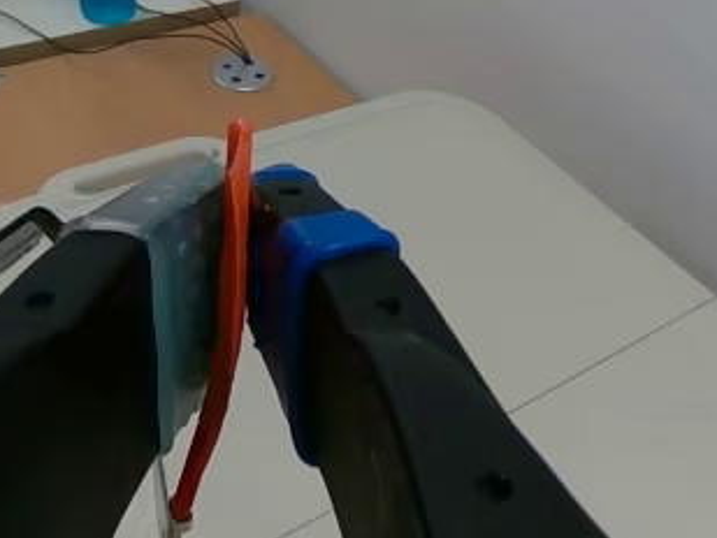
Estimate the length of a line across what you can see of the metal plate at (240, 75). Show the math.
Real span ≈ 7.5 cm
Opposite edges: (212, 68), (273, 80)
Span in pixels = √((273 - 212)² + (80 - 68)²) = 62 px
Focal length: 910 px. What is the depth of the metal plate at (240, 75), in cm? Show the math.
Distance = focal length × real span / span in pixels = 910 × 7.5 / 62 = 110.1 cm
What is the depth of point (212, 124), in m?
1.010
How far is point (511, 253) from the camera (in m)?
0.599
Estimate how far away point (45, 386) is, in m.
0.082
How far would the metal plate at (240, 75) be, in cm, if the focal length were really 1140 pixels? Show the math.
Distance = focal length × real span / span in pixels = 1140 × 7.5 / 62 = 137.9 cm
